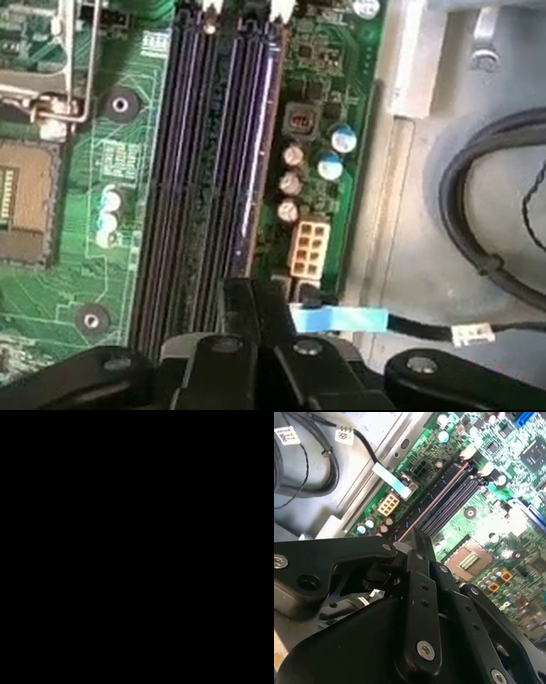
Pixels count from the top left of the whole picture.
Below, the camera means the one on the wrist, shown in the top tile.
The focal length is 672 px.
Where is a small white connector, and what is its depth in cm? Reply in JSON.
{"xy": [305, 251], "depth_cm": 21.5}
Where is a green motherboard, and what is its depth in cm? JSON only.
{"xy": [26, 270], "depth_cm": 22.6}
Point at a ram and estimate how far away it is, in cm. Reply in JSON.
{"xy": [250, 156], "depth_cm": 21.2}
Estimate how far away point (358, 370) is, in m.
0.113
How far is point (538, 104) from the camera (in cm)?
23.1
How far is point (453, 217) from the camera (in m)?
0.231
